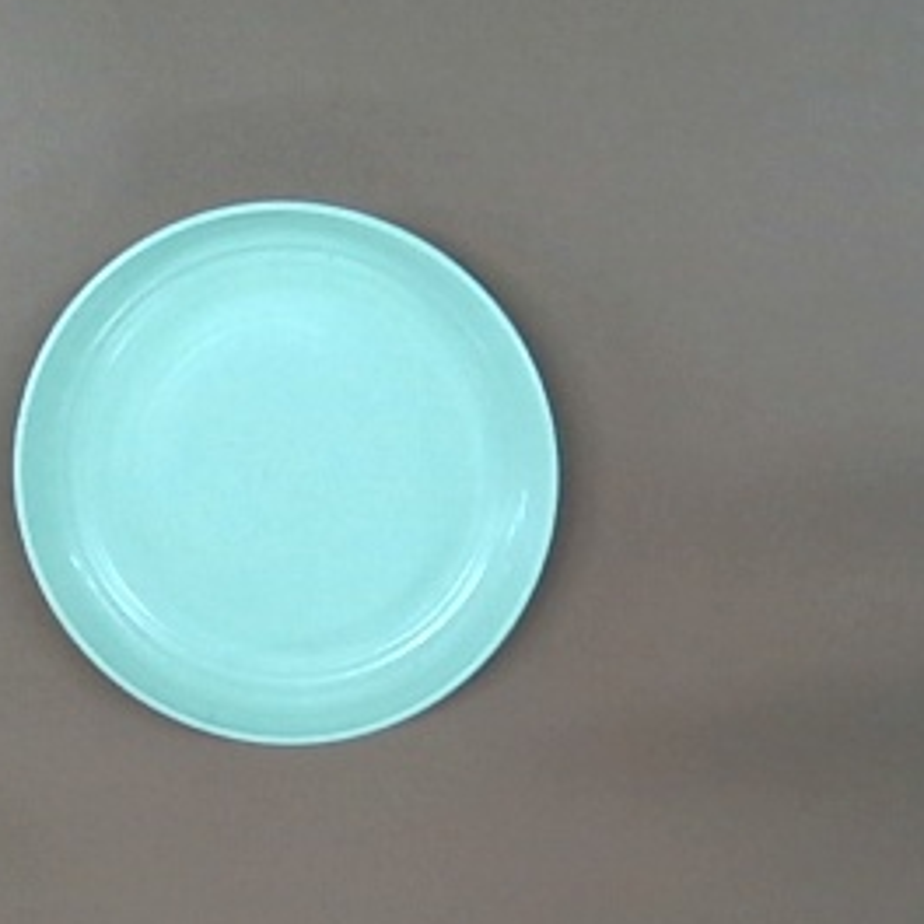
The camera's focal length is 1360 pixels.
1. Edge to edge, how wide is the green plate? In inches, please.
7.8 inches
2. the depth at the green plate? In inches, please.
20.2 inches
